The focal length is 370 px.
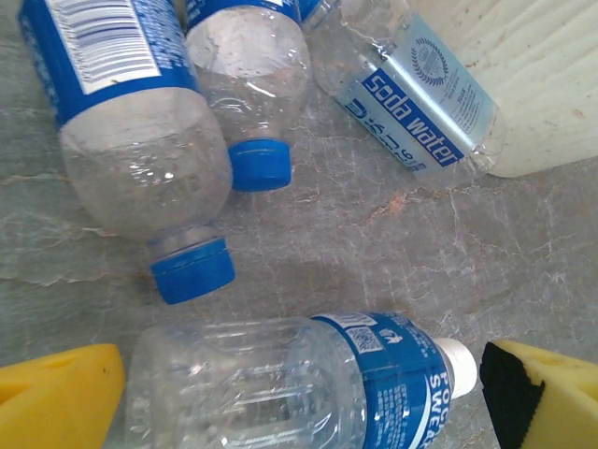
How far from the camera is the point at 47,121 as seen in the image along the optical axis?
0.505 feet

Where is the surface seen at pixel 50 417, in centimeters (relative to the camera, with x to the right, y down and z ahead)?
(-4.7, 3.7, 7.1)

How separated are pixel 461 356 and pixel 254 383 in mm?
121

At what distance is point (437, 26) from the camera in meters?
0.250

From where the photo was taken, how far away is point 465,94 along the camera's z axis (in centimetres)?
21.6

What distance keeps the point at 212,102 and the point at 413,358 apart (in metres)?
0.137

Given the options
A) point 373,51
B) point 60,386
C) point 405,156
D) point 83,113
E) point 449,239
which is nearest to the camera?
point 60,386

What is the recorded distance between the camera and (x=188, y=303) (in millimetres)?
167

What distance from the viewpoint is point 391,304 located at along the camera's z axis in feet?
0.746

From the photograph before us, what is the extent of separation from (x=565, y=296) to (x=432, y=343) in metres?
0.260

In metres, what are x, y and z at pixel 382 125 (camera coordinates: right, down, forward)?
(0.055, -0.062, 0.229)

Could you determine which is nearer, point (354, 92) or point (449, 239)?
point (354, 92)

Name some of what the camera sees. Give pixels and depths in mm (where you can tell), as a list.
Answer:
- soda water bottle (411,94)
- bin wall (550,84): 219 mm

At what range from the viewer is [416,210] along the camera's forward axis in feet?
0.847

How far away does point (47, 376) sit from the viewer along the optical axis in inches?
2.89

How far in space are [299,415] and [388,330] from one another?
0.054 meters

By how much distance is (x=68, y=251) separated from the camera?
14.8 centimetres

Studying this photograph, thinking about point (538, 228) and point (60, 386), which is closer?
point (60, 386)
